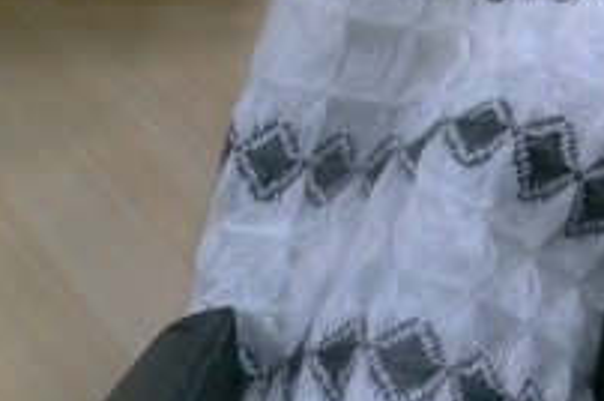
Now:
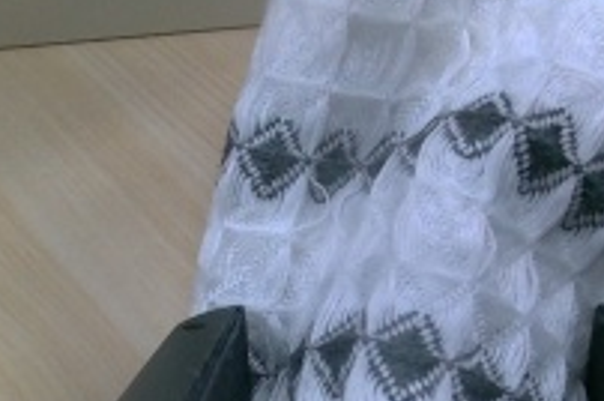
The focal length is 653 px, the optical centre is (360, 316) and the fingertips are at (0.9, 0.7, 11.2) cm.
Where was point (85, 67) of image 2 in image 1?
[93, 72]
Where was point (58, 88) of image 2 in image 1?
[67, 92]
